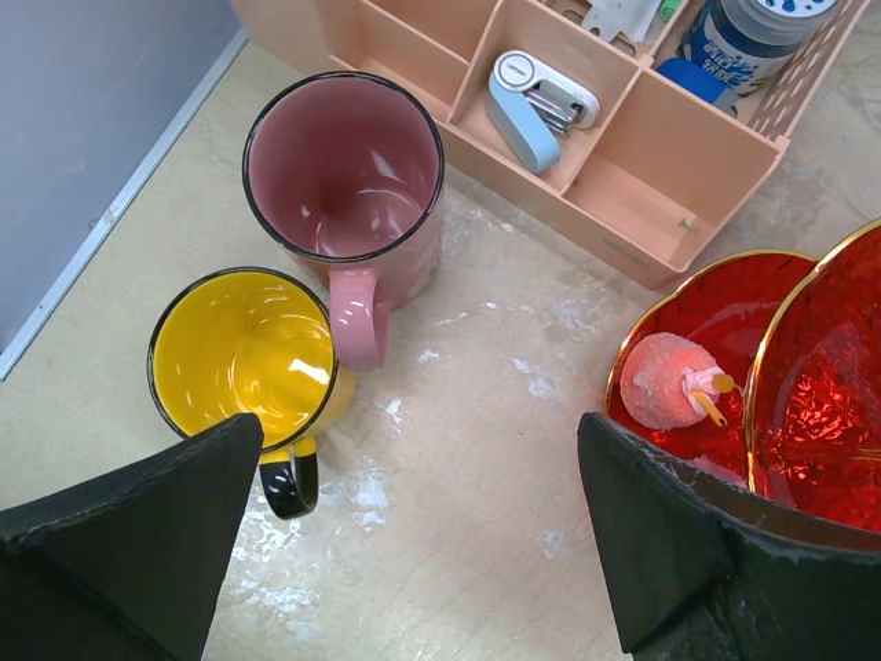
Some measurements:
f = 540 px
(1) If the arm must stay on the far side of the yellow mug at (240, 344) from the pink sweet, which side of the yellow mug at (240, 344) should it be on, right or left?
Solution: left
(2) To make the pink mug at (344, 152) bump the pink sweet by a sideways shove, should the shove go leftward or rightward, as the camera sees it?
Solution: rightward
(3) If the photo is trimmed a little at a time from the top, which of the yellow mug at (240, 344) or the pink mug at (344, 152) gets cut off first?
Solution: the pink mug
